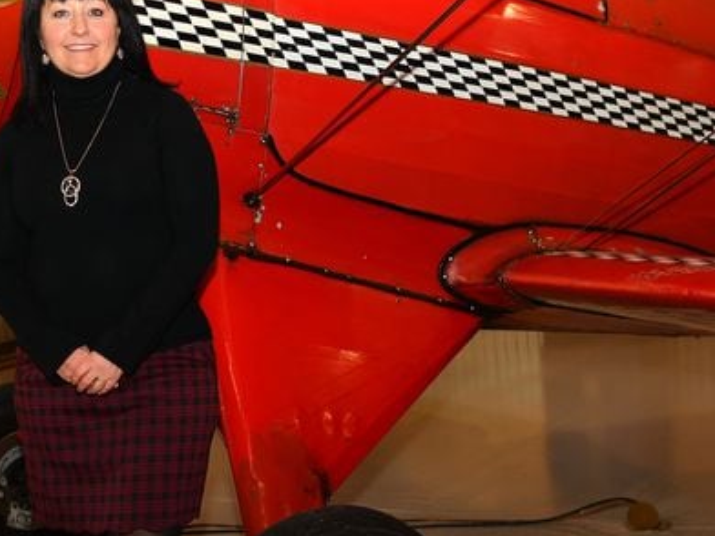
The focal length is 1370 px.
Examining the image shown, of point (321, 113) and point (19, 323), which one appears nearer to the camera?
point (19, 323)

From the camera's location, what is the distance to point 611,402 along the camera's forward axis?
7.35 meters

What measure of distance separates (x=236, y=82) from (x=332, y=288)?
0.62 metres

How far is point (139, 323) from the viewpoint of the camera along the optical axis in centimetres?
249

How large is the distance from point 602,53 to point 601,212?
46 cm

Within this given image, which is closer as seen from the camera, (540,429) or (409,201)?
(409,201)

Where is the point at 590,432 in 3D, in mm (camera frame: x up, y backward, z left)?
(-788, -6581, -1108)

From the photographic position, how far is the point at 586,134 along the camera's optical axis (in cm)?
389

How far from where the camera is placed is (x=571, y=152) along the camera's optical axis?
12.7 feet

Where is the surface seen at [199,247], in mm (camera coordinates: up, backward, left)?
(39, -2539, 294)

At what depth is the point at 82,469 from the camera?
259cm

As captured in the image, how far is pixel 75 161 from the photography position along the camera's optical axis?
2541 mm

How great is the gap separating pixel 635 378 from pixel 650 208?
160 inches

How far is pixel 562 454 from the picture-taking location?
20.1ft

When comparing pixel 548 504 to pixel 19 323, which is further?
pixel 548 504

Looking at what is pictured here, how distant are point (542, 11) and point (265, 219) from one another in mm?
979

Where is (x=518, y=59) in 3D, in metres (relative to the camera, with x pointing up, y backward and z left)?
(0.56, -3.74, -0.43)

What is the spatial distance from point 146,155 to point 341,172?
109 cm

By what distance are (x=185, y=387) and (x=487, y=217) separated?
4.76 ft

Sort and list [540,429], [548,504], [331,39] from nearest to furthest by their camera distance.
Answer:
1. [331,39]
2. [548,504]
3. [540,429]

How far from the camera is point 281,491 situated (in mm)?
3291

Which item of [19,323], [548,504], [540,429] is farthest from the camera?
[540,429]

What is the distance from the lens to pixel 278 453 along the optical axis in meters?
3.34
